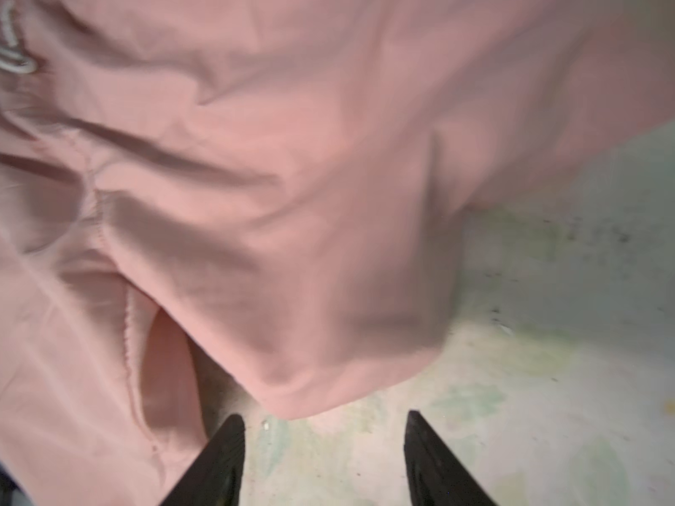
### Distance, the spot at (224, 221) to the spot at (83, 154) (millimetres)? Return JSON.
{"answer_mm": 117}

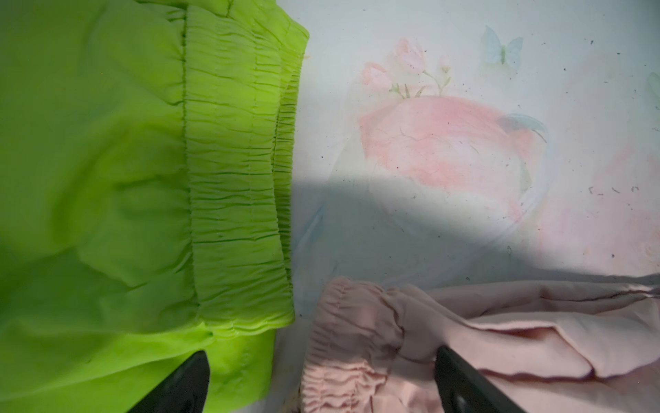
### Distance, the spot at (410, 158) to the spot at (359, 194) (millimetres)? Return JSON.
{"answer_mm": 55}

